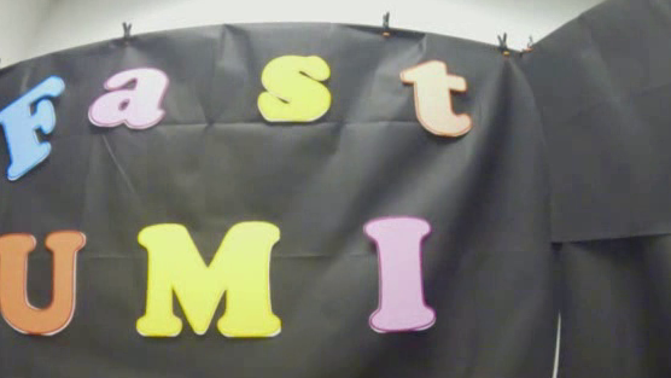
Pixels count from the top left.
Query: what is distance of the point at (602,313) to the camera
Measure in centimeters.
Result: 70.0cm
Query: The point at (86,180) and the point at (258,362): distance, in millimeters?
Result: 726mm
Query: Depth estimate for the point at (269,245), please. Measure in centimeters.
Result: 91.1cm
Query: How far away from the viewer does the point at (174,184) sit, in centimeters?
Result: 94.2cm
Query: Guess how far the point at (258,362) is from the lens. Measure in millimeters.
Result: 789mm
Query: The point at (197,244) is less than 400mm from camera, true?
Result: no
